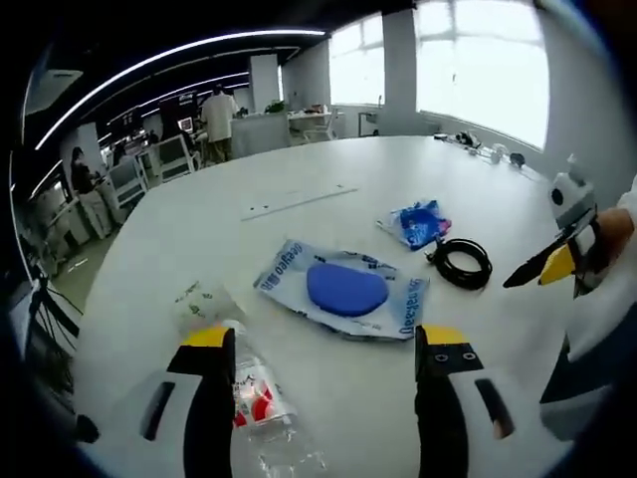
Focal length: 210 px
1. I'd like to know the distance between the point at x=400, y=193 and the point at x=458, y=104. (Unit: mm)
2323 millimeters.
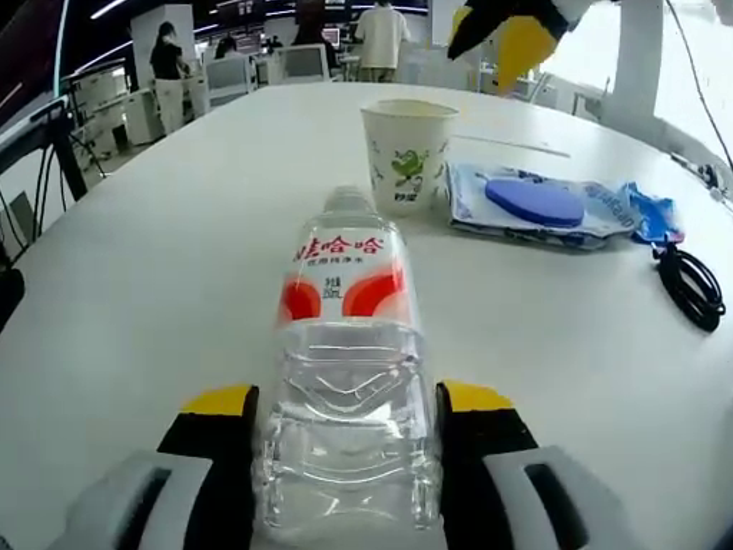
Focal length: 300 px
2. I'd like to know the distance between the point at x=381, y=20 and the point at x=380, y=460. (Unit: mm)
2849 millimeters.
